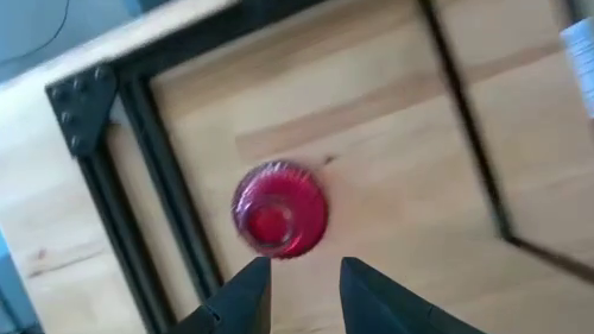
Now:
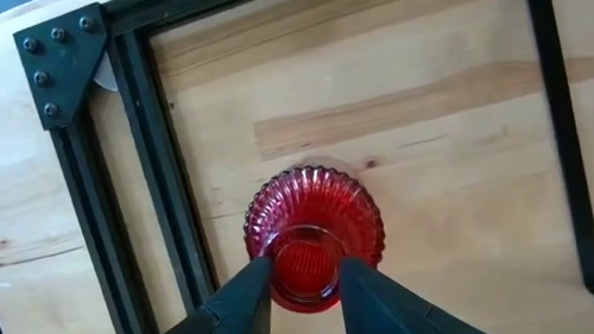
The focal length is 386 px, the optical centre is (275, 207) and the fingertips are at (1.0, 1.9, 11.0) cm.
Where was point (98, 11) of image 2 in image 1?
[108, 64]
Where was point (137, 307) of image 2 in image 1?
[156, 296]
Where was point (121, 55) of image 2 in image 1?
[129, 96]
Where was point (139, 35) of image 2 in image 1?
[141, 79]
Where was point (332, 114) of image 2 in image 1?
[295, 124]
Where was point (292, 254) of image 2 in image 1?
[261, 221]
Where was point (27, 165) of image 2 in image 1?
[59, 189]
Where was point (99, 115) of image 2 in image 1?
[114, 144]
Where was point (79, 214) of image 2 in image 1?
[104, 221]
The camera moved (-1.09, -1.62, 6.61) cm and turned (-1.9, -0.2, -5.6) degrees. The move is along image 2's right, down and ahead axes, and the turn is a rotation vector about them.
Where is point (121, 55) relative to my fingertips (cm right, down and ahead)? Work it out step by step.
In image 1: (129, 96)
Lens distortion: small
With the camera's turn undone = (129, 96) rotated by (1.9, 0.2, 5.6) degrees = (141, 68)
Parallax in x = 141 - 121 = 20 px
Pixels from centre = 141 - 275 = -134 px
Depth = (focal length · move right - pixels from centre · move ahead) / parallax = (386 · (-1.09) - (-134) · 6.61) / 20 = (-420.74 - (-885.74)) / 20 = 465 / 20 = 23.2 cm
Right of the camera = (x - centre x) · depth / focal length = (121 - 275) · 23.2 / 386 = -9.3 cm
Down from the camera = (y - centre y) · depth / focal length = (55 - 207) · 23.2 / 386 = -9.1 cm
Offset = (right, down, depth) - fingertips = (-9.3, -9.1, 23.2) - (1.0, 1.9, 11.0) = (-10.3, -11.0, 12.2) cm
Between the fingers? no
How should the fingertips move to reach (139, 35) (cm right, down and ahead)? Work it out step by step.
In image 1: (141, 79)
Lens distortion: small
With the camera's turn undone = (141, 79) rotated by (1.9, 0.2, 5.6) degrees = (155, 52)
Parallax in y = 52 - 35 = 17 px
Pixels from centre = 52 - 207 = -155 px
Depth = (focal length · move down - pixels from centre · move ahead) / parallax = (386 · (-1.62) - (-155) · 6.61) / 17 = (-625.32 - (-1024.55)) / 17 = 399.23 / 17 = 23.5 cm
Right of the camera ≈ -8.3 cm
Down from the camera ≈ -10.6 cm
Offset = (right, down, depth) - fingertips = (-8.3, -10.6, 23.5) - (1.0, 1.9, 11.0) = (-9.3, -12.5, 12.5) cm
Between the fingers? no
